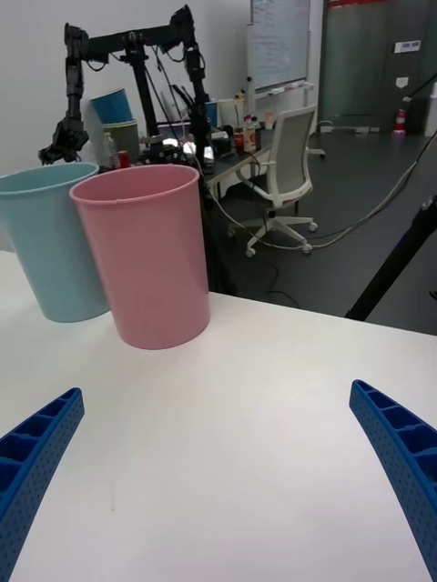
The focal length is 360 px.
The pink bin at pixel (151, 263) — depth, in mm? 436 millimetres
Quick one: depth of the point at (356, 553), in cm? 27.9 centimetres
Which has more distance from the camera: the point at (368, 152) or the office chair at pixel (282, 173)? the point at (368, 152)
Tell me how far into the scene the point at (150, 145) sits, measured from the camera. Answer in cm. 103.1 centimetres
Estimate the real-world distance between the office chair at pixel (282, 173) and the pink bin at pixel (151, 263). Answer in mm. 2140 millimetres
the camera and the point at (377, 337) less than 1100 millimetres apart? yes
